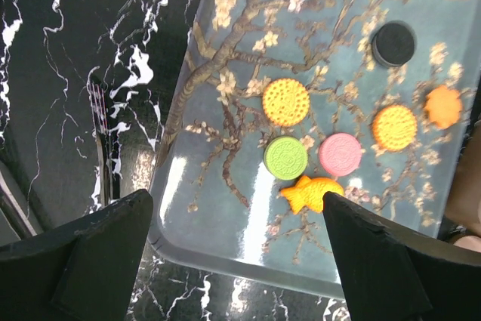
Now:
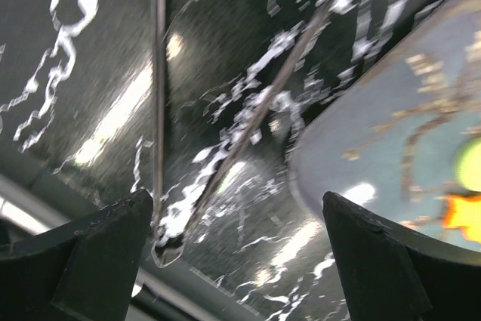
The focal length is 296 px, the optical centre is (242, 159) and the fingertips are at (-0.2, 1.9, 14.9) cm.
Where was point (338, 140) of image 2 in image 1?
[177, 203]
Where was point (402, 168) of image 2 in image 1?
[234, 194]
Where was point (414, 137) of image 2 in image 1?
[225, 171]
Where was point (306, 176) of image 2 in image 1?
[171, 238]
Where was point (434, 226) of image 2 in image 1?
[291, 217]
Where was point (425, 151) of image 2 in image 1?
[240, 175]
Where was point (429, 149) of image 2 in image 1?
[242, 172]
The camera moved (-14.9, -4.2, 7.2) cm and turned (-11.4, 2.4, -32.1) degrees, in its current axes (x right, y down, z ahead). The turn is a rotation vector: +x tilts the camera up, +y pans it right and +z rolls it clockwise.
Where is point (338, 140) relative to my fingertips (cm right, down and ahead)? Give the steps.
Match in image 1: (177, 203)
Lens distortion: small
Without the rotation = (177, 203) rotated by (11.4, -2.4, 32.1) degrees = (167, 102)
Disparity in x = 167 - 338 = -171 px
Pixels from centre = 167 - 242 = -75 px
Depth = (focal length · move right - pixels from centre · move ahead) / disparity = (296 · (-14.9) - (-75) · 7.2) / (-171) = (-4410.4 - (-540)) / (-171) = -3870.4 / (-171) = 22.6 cm
Right of the camera = (x - centre x) · depth / focal length = (338 - 242) · 22.6 / 296 = 7.3 cm
Down from the camera = (y - centre y) · depth / focal length = (140 - 159) · 22.6 / 296 = -1.5 cm
From the fingertips = (right, down, depth) - fingertips = (7.3, -1.5, 22.6) - (-0.2, 1.9, 14.9) = (7.5, -3.4, 7.7) cm
Would the fingertips close on that exact spot? no
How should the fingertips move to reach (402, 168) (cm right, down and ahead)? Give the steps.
Match in image 1: (234, 194)
Lens distortion: small
Without the rotation = (234, 194) rotated by (11.4, -2.4, 32.1) degrees = (221, 125)
Disparity in x = 221 - 402 = -181 px
Pixels from centre = 221 - 242 = -21 px
Depth = (focal length · move right - pixels from centre · move ahead) / disparity = (296 · (-14.9) - (-21) · 7.2) / (-181) = (-4410.4 - (-151.2)) / (-181) = -4259.2 / (-181) = 23.5 cm
Right of the camera = (x - centre x) · depth / focal length = (402 - 242) · 23.5 / 296 = 12.7 cm
Down from the camera = (y - centre y) · depth / focal length = (168 - 159) · 23.5 / 296 = 0.7 cm
From the fingertips = (right, down, depth) - fingertips = (12.7, 0.7, 23.5) - (-0.2, 1.9, 14.9) = (12.9, -1.2, 8.6) cm
Would the fingertips close on that exact spot? no
